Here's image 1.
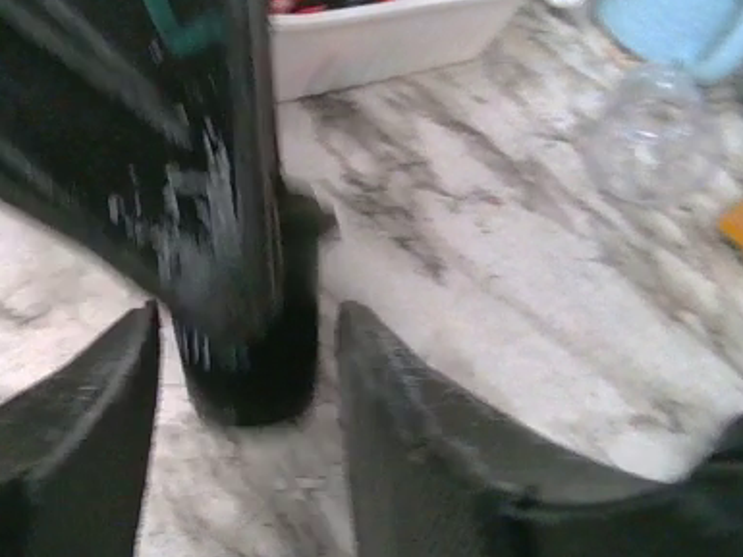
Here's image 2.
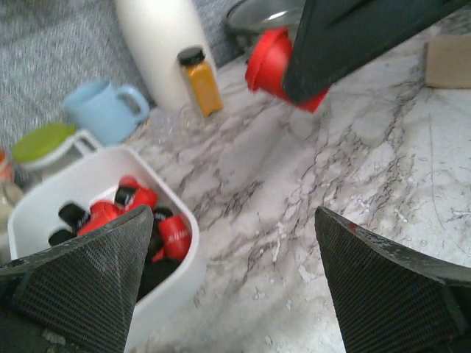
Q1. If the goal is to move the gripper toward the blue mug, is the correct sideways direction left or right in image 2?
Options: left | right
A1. left

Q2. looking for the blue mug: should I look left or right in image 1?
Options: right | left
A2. right

